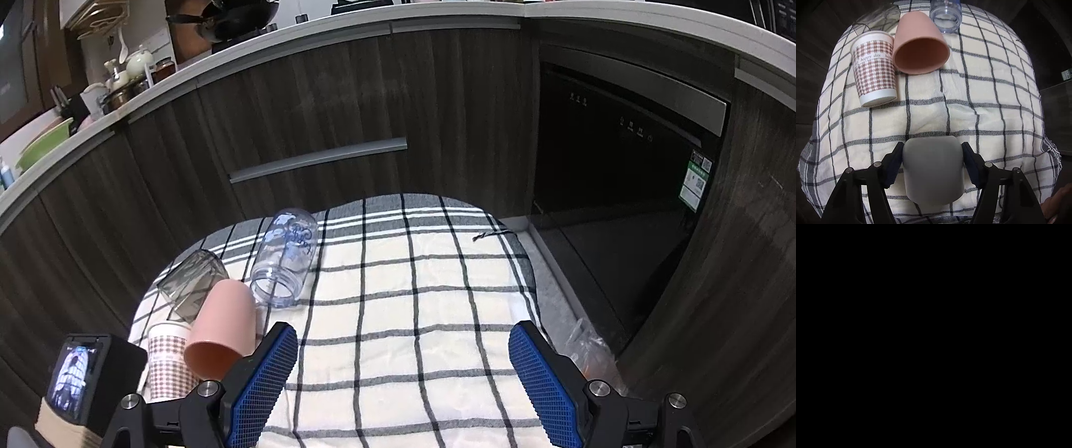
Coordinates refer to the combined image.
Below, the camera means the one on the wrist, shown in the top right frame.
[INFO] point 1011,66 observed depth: 0.174 metres.
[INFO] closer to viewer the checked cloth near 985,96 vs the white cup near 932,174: The white cup.
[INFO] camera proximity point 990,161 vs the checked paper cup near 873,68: The checked paper cup near 873,68.
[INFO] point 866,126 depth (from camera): 0.143 metres.
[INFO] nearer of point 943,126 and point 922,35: Point 922,35.
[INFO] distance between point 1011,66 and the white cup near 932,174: 0.264 metres.
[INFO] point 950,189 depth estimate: 0.080 metres.
